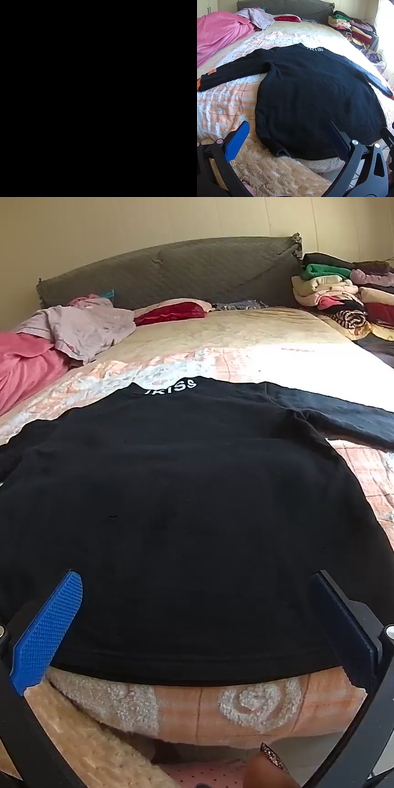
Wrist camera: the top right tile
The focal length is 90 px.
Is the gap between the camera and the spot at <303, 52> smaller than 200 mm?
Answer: No.
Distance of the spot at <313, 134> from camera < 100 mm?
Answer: No.
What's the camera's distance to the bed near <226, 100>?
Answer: 190 mm.
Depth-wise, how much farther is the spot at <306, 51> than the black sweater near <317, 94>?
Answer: 145 mm.
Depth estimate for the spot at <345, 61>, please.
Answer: 394 mm.
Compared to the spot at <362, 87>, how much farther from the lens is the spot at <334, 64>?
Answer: 65 mm.
